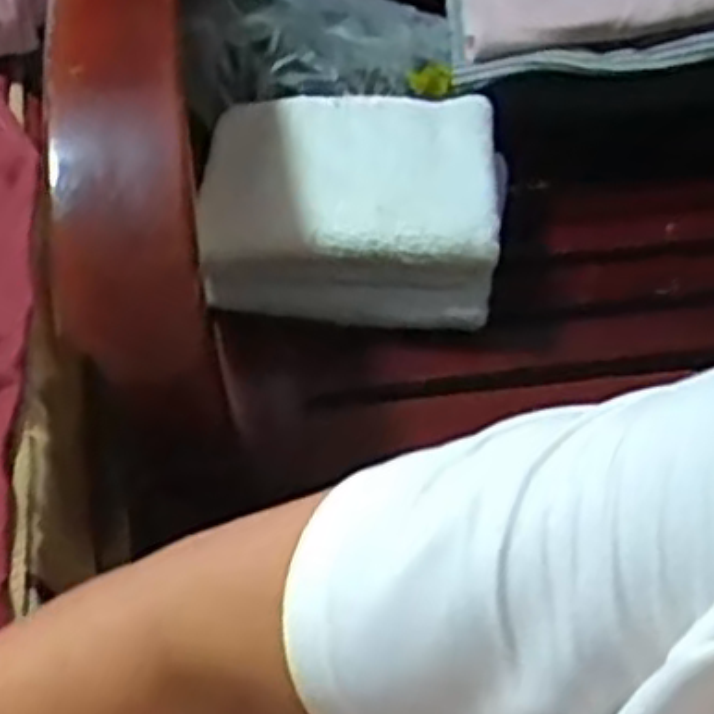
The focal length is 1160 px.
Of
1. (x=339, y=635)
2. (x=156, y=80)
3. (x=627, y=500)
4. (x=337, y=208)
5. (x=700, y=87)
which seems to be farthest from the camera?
(x=700, y=87)

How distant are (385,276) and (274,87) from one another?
10.29 inches

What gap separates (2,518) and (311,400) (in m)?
0.25

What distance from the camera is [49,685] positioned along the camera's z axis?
39.2cm

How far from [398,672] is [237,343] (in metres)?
0.47

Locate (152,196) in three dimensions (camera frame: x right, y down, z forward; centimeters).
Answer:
(-9.8, -7.7, 55.3)

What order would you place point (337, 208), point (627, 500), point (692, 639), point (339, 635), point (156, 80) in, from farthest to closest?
point (337, 208) > point (156, 80) > point (339, 635) > point (627, 500) > point (692, 639)

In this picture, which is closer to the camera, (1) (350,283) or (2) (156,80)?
(2) (156,80)

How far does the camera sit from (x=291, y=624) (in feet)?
1.14

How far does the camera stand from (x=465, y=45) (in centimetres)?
90.3

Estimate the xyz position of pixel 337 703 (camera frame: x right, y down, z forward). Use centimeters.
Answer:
(-0.6, 10.4, 35.0)

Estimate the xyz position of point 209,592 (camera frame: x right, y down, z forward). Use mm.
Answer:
(-49, 79, 389)

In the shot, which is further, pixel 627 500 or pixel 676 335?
pixel 676 335

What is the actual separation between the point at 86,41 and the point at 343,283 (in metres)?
0.23

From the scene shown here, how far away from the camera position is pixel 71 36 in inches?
24.27

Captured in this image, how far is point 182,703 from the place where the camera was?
0.39m

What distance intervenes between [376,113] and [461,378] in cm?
20.9

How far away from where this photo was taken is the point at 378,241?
73.4 centimetres

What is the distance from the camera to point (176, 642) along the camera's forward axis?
385 millimetres

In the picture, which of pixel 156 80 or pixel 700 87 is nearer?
pixel 156 80

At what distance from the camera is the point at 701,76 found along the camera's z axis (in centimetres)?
89.7

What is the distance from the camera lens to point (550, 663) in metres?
0.31

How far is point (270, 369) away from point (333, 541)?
437 millimetres
